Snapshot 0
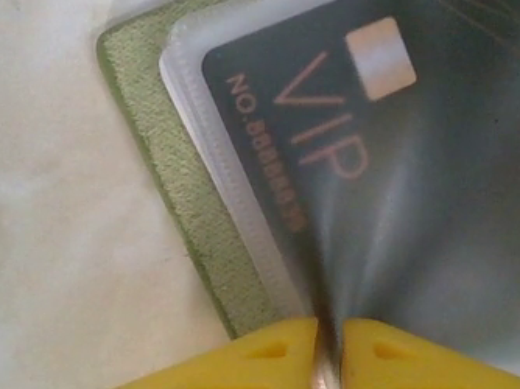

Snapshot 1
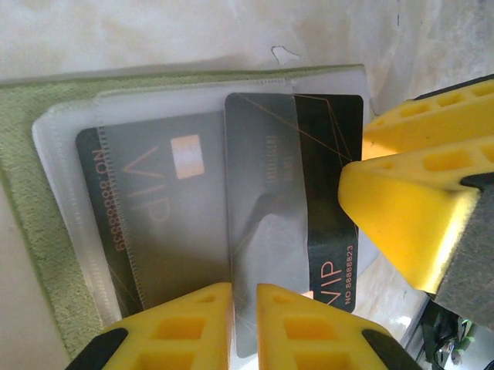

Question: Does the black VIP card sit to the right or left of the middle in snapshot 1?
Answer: left

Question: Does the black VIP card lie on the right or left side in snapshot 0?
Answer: right

